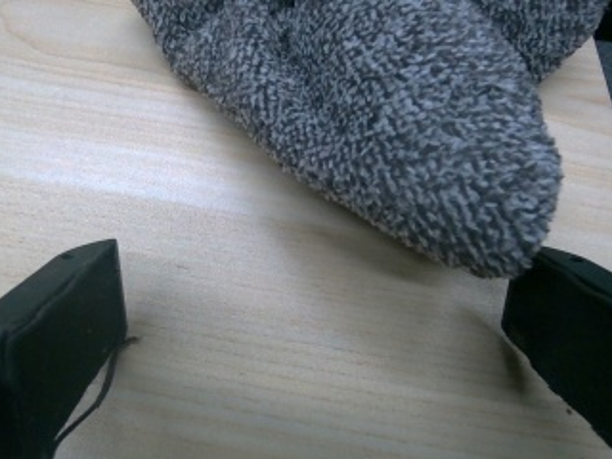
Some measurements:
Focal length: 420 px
**Question:** Give me the range from the camera to the spot at pixel x=588, y=152. Give it in m.
**Answer:** Approx. 0.134 m

**Question:** Need to know the nearer one: the spot at pixel x=285, y=282 or the grey cloth at pixel x=389, y=115.
**Answer:** The grey cloth at pixel x=389, y=115

**Question:** Is the gap between the camera and the spot at pixel x=284, y=385 smaller than 0.2 m?
**Answer:** Yes

**Question:** Of the spot at pixel x=364, y=335 and the spot at pixel x=494, y=234, which sits deeper in the scene?
**Answer:** The spot at pixel x=364, y=335

